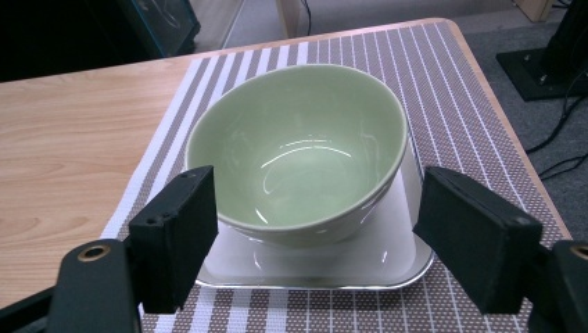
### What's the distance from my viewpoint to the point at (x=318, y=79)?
Approx. 19.9 centimetres.

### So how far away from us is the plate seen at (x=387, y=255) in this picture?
Approx. 17.6 centimetres.

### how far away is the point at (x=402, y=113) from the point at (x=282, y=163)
Approx. 10.4 centimetres.

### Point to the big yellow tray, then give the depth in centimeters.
No big yellow tray in view, so I can't say.

